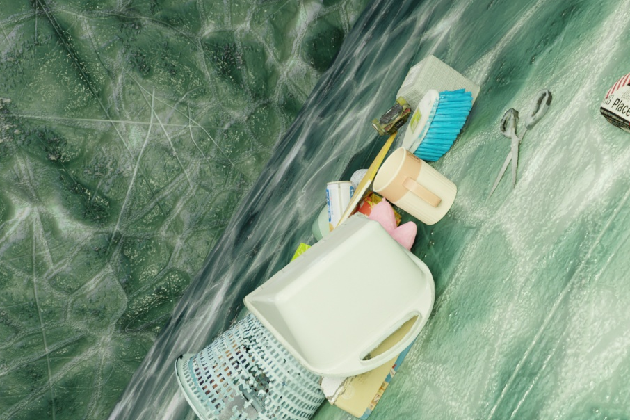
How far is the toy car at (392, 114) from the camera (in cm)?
113.1
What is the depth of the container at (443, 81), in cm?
116.3
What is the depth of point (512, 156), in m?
0.892
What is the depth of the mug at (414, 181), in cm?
98.1
